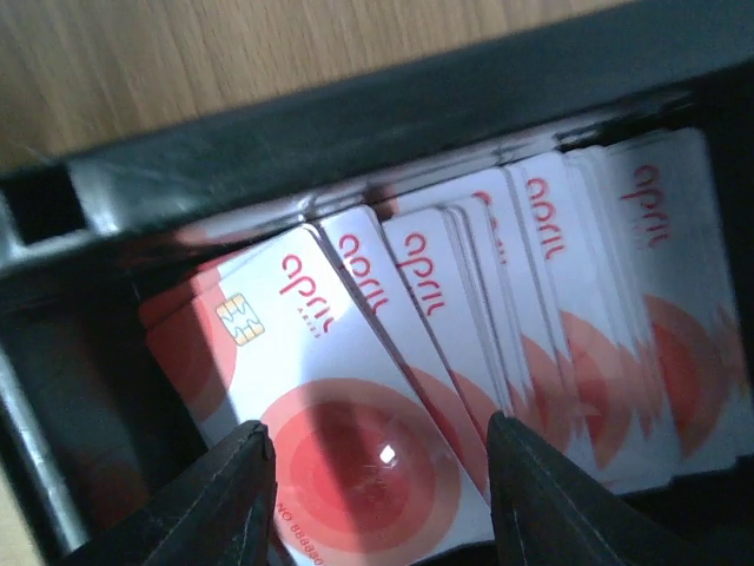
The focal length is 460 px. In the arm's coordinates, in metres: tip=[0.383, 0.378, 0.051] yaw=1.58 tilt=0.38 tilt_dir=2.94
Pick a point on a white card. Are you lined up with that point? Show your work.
White card: at (375, 489)
Spot straight below the gripper: (376, 421)
Gap right in the image ~ -0.001 m
Gap up in the image ~ -0.018 m
Image right, in the arm's axes = (cos(yaw), sin(yaw)) = (cos(1.58), sin(1.58)) = (-0.009, 1.000)
Image up, in the arm's axes = (-sin(yaw), cos(yaw)) = (-1.000, -0.009)
Move = gap right * image right + gap up * image up = -0.001 * (-0.009, 1.000) + (-0.018) * (-1.000, -0.009) = (0.018, -0.001) m
Target = tip + move = (0.383, 0.378) + (0.018, -0.001) = (0.401, 0.377) m
Distance to move = sqrt(0.018**2 + (-0.001)**2) = 0.018 m
Lined up (within 0.02 m)? 0.018 < 0.02, so yes
